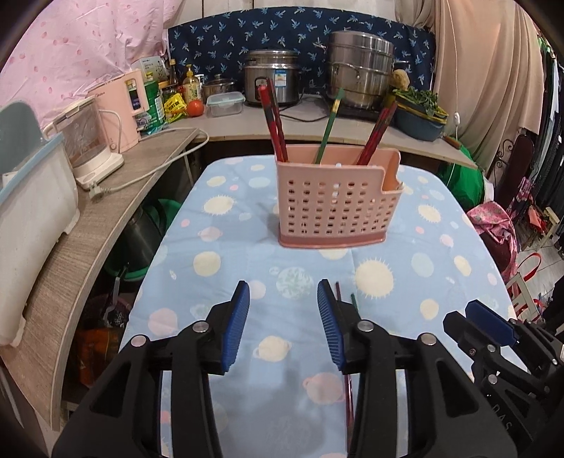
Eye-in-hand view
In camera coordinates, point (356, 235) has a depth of 0.330 m.
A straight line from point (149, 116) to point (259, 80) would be 0.442 m long.
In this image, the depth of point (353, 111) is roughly 0.716 m.
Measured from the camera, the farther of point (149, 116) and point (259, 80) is point (259, 80).
